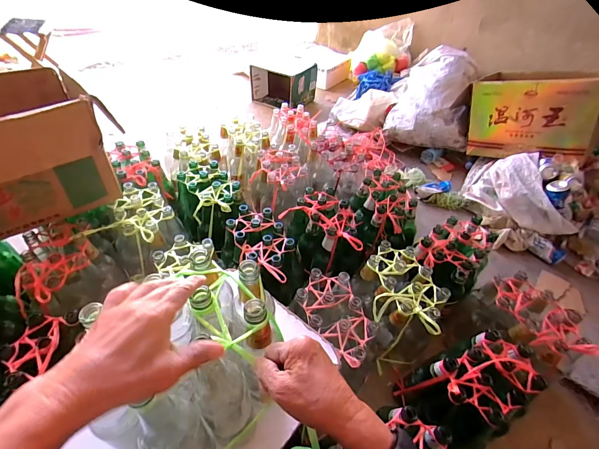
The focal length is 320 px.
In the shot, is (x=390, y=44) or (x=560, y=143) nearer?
(x=560, y=143)

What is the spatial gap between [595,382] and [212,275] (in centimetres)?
98.0

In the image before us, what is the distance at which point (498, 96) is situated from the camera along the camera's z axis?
118.5 centimetres

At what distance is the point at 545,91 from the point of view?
1095mm

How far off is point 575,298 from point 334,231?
75.5 centimetres

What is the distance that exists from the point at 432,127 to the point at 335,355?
3.723 feet

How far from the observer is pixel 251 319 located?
1.242 ft

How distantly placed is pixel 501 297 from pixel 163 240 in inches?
33.26

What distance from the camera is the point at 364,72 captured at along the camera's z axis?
1770 mm

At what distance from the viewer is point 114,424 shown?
1.222 ft

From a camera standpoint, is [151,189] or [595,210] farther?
[595,210]

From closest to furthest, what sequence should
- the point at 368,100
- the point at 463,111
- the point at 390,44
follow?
the point at 463,111 → the point at 368,100 → the point at 390,44

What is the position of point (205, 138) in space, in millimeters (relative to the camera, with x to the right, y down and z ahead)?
(-323, -295, 1109)

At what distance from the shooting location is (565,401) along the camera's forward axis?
2.610ft

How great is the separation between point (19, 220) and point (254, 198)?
63.0 centimetres

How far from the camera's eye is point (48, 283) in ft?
2.194

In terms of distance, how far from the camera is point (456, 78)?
1408 mm

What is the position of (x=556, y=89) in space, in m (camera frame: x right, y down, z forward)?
(0.853, -0.450, 1.076)

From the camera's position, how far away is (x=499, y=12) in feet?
4.786

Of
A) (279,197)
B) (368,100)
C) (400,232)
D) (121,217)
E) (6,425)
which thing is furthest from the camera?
(368,100)

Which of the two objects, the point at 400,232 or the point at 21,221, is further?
the point at 400,232

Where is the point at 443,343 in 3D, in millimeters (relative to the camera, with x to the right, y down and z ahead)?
(392, 325, 883)

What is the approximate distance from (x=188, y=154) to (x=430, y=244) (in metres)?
0.782
